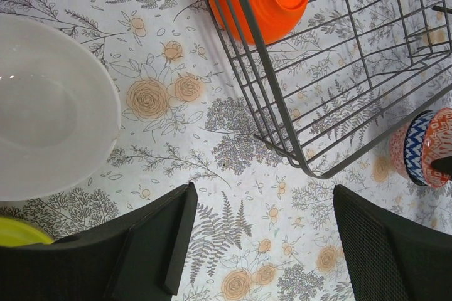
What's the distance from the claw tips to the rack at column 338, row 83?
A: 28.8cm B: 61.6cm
A
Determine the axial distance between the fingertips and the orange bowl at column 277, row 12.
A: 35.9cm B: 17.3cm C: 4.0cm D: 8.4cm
B
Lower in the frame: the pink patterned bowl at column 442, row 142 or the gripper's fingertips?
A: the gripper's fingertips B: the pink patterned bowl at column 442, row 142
A
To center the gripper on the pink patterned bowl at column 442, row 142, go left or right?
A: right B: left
A
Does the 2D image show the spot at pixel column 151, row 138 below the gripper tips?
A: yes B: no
B
